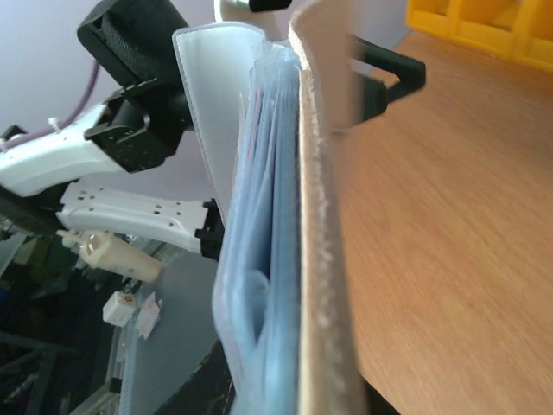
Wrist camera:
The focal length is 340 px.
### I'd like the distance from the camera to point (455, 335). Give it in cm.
Depth: 32.7cm.

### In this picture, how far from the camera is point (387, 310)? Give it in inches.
The depth is 15.3in.

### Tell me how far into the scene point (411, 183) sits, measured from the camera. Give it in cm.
Depth: 45.2cm.

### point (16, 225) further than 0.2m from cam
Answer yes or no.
Yes

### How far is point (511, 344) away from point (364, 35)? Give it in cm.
The distance is about 60.0cm.

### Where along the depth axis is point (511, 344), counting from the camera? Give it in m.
Roughly 0.293m.

